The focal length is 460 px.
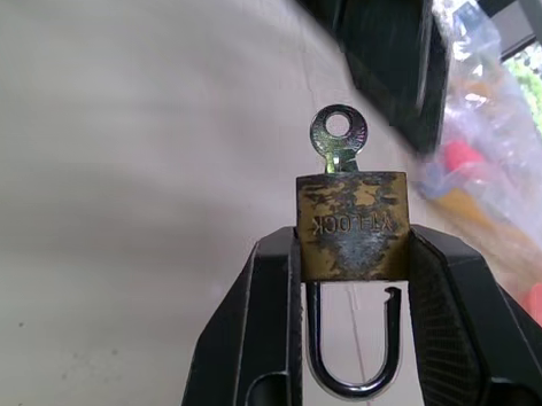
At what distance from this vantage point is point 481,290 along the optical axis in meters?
0.07

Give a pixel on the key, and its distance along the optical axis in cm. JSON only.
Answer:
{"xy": [337, 141], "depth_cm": 10.8}

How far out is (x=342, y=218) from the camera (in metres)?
0.10

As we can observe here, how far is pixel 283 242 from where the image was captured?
0.09 metres

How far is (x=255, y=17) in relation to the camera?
358mm

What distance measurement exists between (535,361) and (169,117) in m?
0.21

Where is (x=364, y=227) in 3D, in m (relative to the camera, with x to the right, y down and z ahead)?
(0.020, 0.005, 0.096)

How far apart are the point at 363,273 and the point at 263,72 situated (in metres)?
0.26

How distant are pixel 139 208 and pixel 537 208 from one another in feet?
1.25

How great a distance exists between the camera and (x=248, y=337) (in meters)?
0.07

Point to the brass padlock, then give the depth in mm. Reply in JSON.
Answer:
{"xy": [354, 224], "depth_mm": 97}

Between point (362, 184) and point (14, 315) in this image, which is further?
point (14, 315)

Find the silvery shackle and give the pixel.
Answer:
(354, 373)

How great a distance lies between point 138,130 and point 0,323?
4.28 inches

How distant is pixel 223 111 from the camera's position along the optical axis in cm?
27.3

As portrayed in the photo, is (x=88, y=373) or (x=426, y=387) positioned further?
(x=88, y=373)

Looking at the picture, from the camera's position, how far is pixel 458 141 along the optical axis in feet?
1.29

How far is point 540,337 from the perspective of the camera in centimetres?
6.3

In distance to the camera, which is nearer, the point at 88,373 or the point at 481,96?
the point at 88,373

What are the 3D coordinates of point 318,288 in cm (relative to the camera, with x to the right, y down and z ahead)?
(1.0, 1.9, 9.9)
